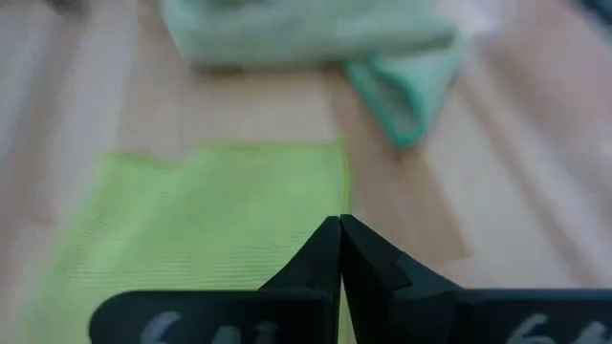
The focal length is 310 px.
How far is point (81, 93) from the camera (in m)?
0.239
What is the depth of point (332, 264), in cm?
6.9
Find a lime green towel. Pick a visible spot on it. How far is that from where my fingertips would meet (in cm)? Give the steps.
Where the fingertips would meet: pixel (337, 229), depth ≈ 11.0 cm
Lime green towel: pixel (198, 225), depth ≈ 15.9 cm
Forward = object depth - fingertip depth = 15.9 - 11.0 = 4.9 cm
Right of the fingertips ≈ -6.7 cm
Down from the fingertips ≈ 0.7 cm
Straight-line distance = sqrt(forward^2 + right^2 + down^2) = sqrt(4.9^2 + (-6.7)^2 + 0.7^2) = 8.3 cm
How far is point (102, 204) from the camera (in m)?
0.173
